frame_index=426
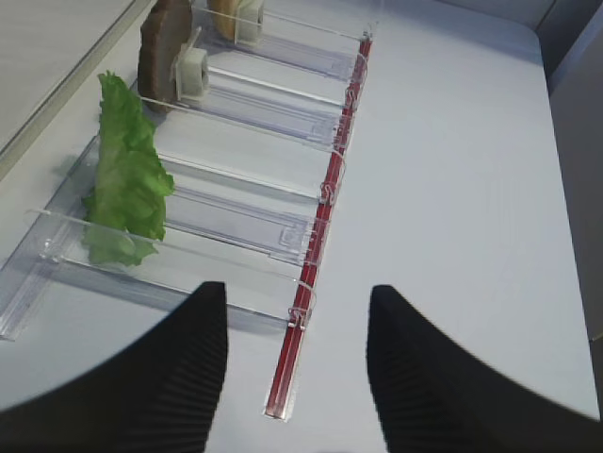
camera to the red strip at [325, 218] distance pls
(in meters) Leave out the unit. 0.351
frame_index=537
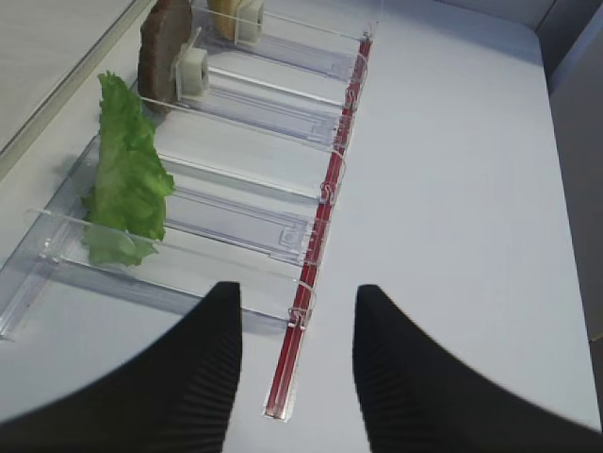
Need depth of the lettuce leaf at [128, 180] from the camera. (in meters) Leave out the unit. 0.263
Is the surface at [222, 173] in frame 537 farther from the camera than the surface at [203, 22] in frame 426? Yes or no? no
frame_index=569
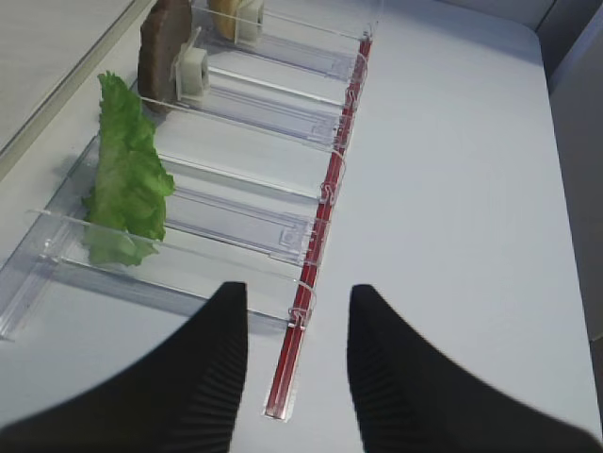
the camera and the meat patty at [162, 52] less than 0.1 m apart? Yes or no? no
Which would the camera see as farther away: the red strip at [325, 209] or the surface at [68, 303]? red strip at [325, 209]
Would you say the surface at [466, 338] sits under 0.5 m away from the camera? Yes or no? yes
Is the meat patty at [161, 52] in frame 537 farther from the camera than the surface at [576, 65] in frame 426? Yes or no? no
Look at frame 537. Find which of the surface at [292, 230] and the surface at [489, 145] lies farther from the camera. surface at [489, 145]
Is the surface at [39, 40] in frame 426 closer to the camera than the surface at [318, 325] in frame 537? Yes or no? no
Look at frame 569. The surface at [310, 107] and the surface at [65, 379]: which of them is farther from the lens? surface at [310, 107]
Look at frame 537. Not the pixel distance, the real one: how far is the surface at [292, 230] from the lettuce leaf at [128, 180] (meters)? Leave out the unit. 0.124
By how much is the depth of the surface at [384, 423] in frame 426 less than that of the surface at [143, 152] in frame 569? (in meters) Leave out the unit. 0.147
